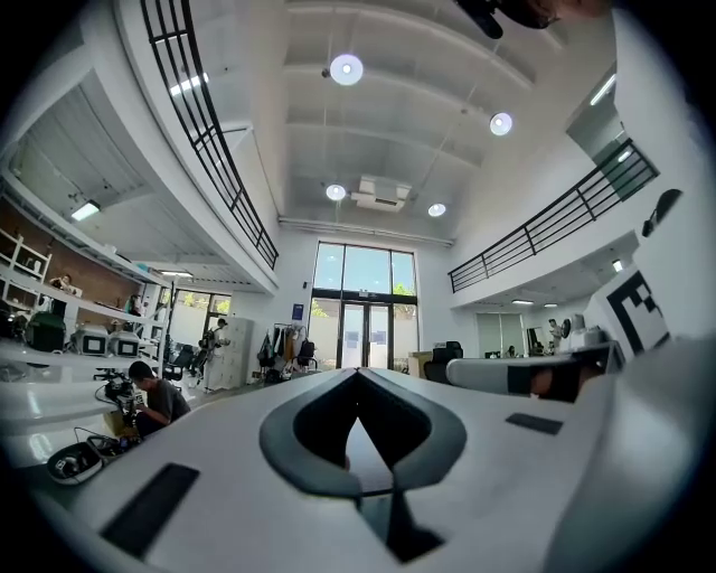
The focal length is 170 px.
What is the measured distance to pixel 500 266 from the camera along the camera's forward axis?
3.75m

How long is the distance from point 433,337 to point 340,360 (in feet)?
10.01

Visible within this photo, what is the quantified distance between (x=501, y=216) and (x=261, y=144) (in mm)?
6261

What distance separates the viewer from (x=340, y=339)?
16.098 feet

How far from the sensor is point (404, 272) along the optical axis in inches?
233.27

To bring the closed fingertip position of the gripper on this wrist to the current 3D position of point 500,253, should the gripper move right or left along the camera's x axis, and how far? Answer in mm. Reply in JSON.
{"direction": "right", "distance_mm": 3927}

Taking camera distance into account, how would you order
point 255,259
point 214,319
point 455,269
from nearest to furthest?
1. point 255,259
2. point 214,319
3. point 455,269

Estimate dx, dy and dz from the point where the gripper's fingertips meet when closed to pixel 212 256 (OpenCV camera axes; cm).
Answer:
(-288.6, -63.5, 263.8)

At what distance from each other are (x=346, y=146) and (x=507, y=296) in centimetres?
643.5

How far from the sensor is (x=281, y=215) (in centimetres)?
503.5

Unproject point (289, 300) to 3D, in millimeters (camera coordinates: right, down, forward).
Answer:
(-1937, 424, 4683)

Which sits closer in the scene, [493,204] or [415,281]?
[493,204]

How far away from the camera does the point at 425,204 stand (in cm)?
556.1

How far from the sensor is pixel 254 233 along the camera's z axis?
138.54 inches

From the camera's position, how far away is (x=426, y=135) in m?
3.44

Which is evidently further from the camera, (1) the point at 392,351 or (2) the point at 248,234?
(1) the point at 392,351

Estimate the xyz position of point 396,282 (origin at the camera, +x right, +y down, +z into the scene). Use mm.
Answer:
(1402, -115, 5749)

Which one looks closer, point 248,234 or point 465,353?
point 248,234

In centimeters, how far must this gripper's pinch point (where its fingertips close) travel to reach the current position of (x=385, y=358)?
537.2

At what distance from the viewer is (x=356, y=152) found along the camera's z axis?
4032 mm

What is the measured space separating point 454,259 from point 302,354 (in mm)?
5956

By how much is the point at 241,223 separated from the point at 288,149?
275.3cm

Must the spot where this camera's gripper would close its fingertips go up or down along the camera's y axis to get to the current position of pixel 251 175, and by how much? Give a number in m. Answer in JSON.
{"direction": "up", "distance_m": 2.456}

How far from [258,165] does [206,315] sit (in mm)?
4583

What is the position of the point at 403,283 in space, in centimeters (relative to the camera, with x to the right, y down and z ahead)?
(165.1, -7.7, 578.1)

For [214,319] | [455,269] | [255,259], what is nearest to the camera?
[255,259]

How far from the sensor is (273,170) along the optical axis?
3.65 metres
